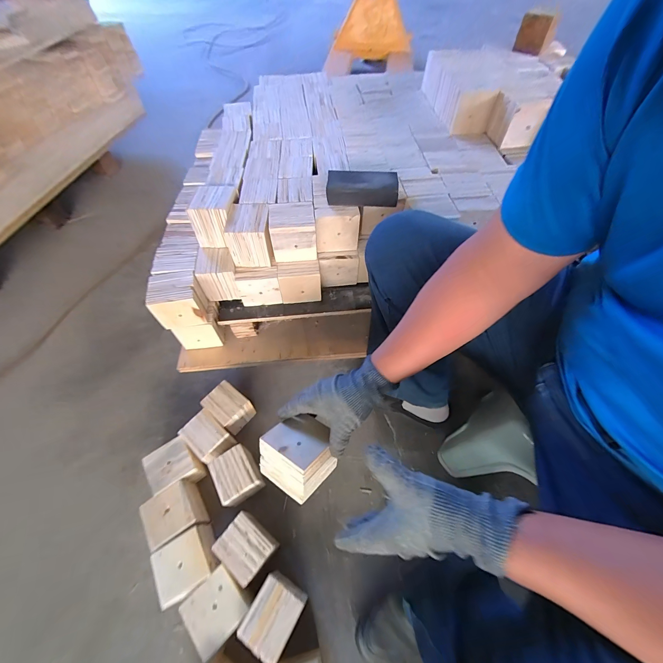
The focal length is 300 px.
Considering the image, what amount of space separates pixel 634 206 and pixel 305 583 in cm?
76.0

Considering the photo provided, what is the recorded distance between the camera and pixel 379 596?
0.58 m

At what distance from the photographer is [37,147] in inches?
40.05

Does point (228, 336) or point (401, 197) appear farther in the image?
point (228, 336)

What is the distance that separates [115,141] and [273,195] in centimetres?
117.3

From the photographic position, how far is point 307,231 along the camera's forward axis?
596mm

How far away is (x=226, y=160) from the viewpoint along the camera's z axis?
2.353ft

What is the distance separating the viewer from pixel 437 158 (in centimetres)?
71.9

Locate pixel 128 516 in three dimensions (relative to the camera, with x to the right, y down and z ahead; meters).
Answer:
(-0.475, 0.431, 0.693)

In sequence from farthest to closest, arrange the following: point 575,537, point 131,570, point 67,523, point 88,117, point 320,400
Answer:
point 88,117 → point 67,523 → point 131,570 → point 320,400 → point 575,537

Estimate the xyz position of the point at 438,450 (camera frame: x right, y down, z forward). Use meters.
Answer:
(0.262, 0.291, 0.729)

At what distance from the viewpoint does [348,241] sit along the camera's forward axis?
2.152ft

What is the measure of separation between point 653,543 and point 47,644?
944 millimetres

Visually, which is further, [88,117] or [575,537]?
[88,117]

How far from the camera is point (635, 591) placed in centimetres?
22.3

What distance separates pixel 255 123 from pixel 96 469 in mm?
989

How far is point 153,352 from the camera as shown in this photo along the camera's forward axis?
88.6 cm

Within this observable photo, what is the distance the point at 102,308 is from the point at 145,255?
0.948 ft

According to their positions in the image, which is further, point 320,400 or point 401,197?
point 401,197

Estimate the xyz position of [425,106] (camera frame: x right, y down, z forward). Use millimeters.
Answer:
(277, -661, 874)

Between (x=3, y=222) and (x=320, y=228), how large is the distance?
1.11m

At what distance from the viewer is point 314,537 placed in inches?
25.49

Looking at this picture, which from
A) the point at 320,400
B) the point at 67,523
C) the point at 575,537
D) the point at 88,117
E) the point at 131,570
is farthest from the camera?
the point at 88,117
